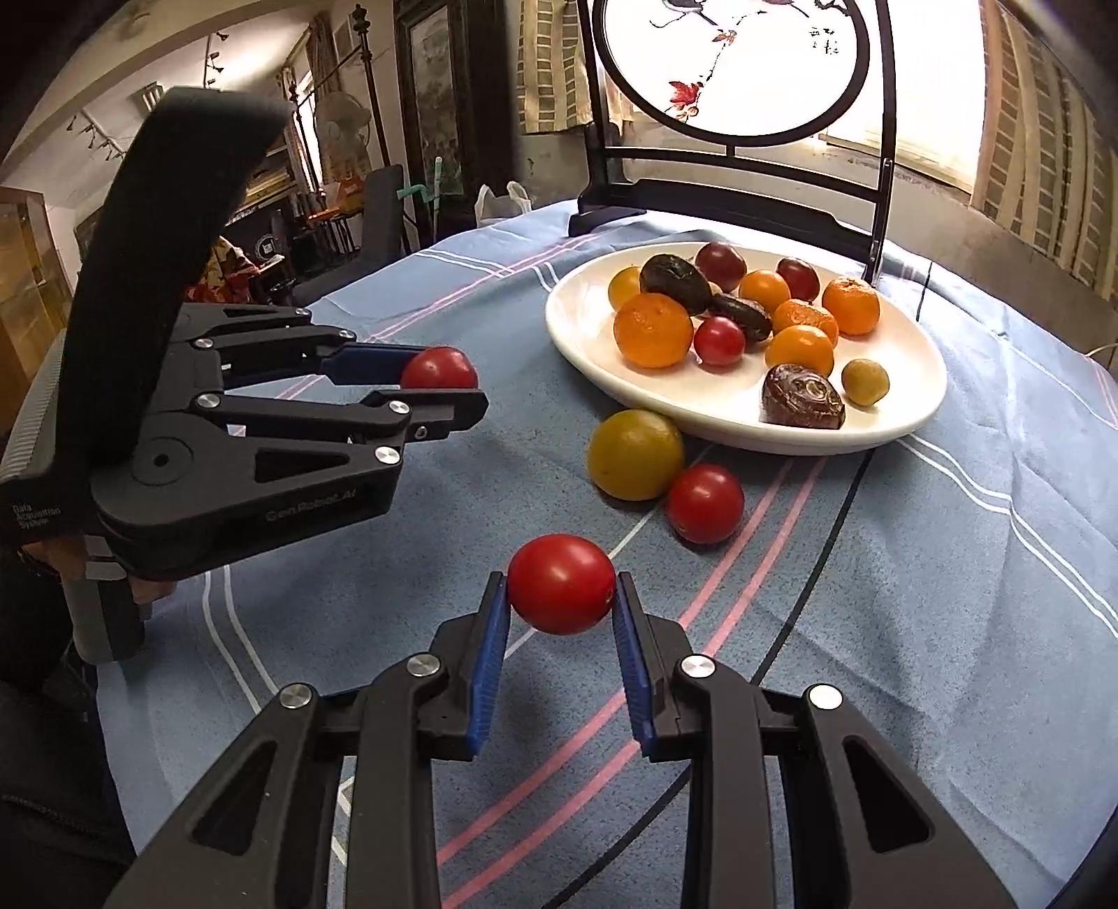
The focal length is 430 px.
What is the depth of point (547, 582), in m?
0.109
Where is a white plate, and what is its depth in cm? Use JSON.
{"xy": [922, 380], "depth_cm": 18.1}
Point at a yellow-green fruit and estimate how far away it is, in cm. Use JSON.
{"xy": [634, 456], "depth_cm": 16.0}
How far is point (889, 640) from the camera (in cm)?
11.2
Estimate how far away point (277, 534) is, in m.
0.086
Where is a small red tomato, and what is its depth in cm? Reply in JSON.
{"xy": [560, 579], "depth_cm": 10.8}
